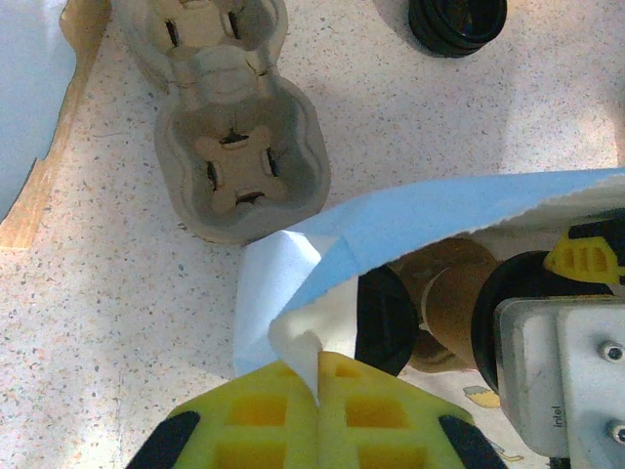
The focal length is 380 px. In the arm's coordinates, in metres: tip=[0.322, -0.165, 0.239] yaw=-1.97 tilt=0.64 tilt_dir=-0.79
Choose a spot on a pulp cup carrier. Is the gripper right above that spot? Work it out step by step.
Pulp cup carrier: pixel (245, 166)
Where the gripper would land: (242, 306)
Error right in the image ≈ -0.004 m
Error up in the image ≈ 0.105 m
Image right, in the arm's axes = (cos(yaw), sin(yaw)) = (cos(-1.97), sin(-1.97)) = (-0.389, -0.921)
Image up, in the arm's axes = (-sin(yaw), cos(yaw)) = (0.921, -0.389)
Move = error right × image right + error up × image up = -0.004 × (-0.389, -0.921) + 0.105 × (0.921, -0.389) = (0.098, -0.037) m
New position = tip + move = (0.322, -0.165) + (0.098, -0.037) = (0.420, -0.202) m
Distance to move = √(0.098² + (-0.037)²) = 0.105 m
Lined up (within 0.02 m)? 0.105 ≥ 0.02, so no
